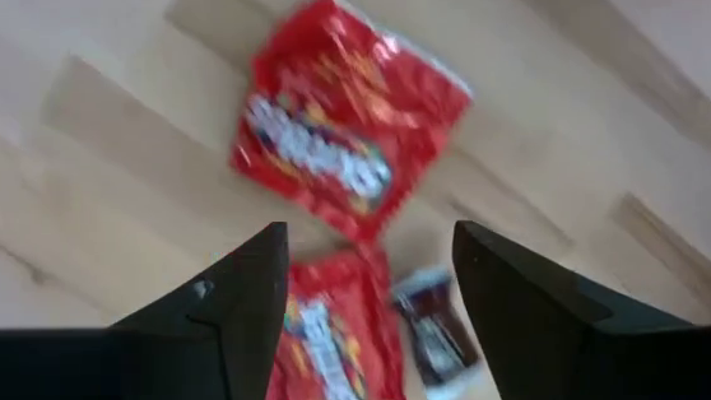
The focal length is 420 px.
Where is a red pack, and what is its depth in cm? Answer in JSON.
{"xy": [358, 103], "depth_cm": 14.5}
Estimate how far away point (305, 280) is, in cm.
17.1
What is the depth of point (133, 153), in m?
0.16
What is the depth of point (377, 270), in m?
0.17
